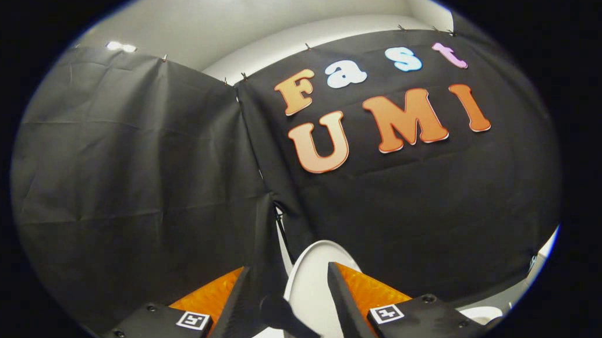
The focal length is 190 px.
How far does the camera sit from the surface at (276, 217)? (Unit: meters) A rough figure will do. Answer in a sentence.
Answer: As far as I can tell, the surface at (276, 217) is 1.2 m from the camera.
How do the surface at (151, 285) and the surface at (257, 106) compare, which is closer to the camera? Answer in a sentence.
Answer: When the surface at (151, 285) and the surface at (257, 106) are compared by distance to the camera, the closer is the surface at (151, 285).
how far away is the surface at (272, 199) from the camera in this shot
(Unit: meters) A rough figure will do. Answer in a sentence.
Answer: From the viewpoint of this photo, the surface at (272, 199) is 1.2 m away.
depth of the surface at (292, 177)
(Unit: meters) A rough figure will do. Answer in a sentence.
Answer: As far as I can tell, the surface at (292, 177) is 1.2 m from the camera.
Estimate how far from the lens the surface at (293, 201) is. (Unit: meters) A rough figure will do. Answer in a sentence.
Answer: In camera coordinates, the surface at (293, 201) has a depth of 1.2 m.
